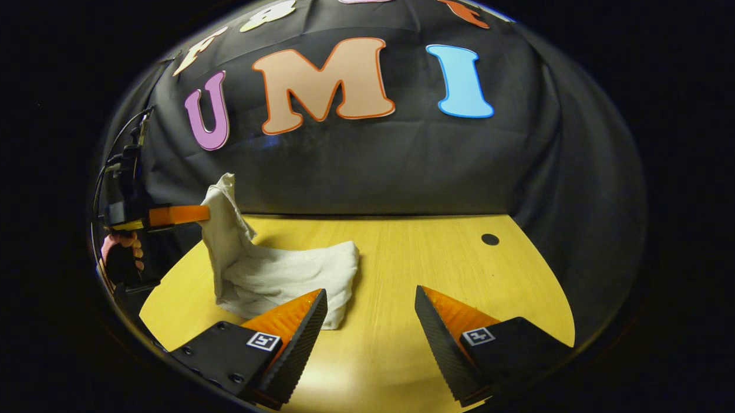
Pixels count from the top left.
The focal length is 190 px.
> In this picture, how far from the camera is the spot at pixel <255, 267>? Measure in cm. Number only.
35.6
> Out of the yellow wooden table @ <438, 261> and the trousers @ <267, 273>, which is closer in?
trousers
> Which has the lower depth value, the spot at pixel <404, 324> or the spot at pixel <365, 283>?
spot at pixel <404, 324>
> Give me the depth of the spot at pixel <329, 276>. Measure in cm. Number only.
34.7
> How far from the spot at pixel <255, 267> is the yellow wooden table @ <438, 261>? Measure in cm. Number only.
42.6
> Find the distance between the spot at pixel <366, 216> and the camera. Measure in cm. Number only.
59.2
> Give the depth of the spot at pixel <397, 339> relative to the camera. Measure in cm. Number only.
23.0
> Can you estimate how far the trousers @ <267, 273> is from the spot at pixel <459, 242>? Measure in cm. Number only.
47.7
